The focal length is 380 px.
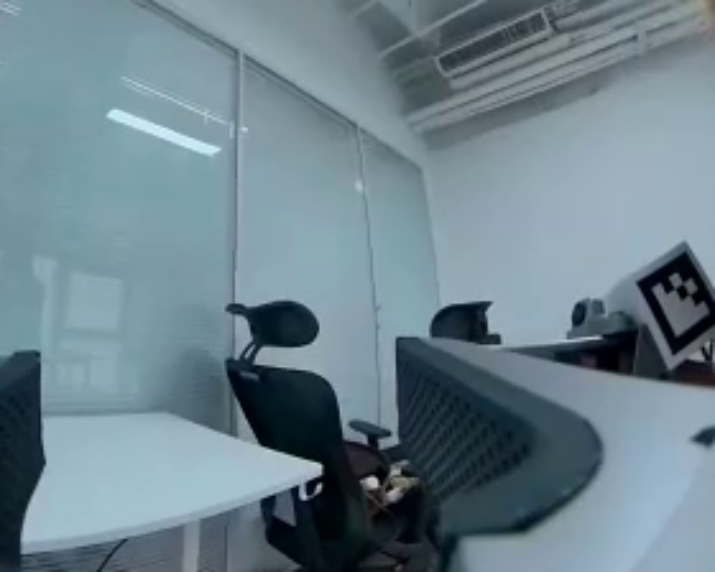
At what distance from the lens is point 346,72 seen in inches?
94.62

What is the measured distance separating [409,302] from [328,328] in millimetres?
983

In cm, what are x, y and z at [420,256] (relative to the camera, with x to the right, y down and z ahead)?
(47.1, -21.1, 306.6)

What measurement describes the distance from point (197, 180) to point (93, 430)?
36.21 inches

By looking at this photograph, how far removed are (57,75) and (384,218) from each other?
211.9 centimetres

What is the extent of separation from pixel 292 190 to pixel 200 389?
38.84 inches

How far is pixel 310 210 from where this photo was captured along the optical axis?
75.46 inches

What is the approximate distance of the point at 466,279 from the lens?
3269mm

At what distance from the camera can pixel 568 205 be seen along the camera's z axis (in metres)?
2.97

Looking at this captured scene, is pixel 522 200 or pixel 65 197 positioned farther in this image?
pixel 522 200

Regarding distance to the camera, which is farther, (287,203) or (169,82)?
(287,203)

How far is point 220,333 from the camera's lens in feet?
4.59

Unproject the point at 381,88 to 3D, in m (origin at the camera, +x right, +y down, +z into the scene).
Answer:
(0.268, -1.536, 2.883)

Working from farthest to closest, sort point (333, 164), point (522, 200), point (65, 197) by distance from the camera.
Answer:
point (522, 200) → point (333, 164) → point (65, 197)

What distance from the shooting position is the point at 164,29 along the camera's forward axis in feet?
3.79

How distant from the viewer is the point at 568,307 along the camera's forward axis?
297.4 cm

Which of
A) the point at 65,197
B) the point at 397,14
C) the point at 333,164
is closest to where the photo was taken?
the point at 65,197

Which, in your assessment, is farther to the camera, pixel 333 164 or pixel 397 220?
pixel 397 220

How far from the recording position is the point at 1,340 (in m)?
0.75

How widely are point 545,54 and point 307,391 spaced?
2879 millimetres

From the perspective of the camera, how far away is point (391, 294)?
8.518ft

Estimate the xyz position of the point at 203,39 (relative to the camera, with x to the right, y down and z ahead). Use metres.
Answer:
(-0.628, -1.056, 1.338)

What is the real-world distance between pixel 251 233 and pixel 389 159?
63.04 inches
